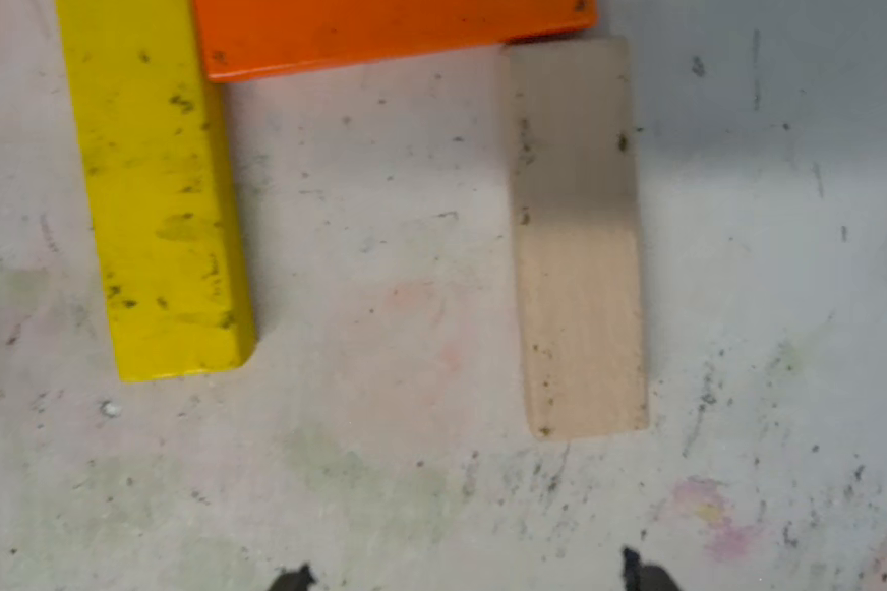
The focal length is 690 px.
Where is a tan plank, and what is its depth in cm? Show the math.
Pixel: (563, 80)
Edge pixels: (563, 41), (590, 435)
Span in pixels = √((590 - 563)² + (435 - 41)²) = 395 px
Actual span ≈ 8.8 cm
Depth = focal length · actual span / span in pixels = 690 · 8.8 / 395 = 15.4 cm
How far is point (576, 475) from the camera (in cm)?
18.3
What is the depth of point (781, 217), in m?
0.176
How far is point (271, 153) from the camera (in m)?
0.171
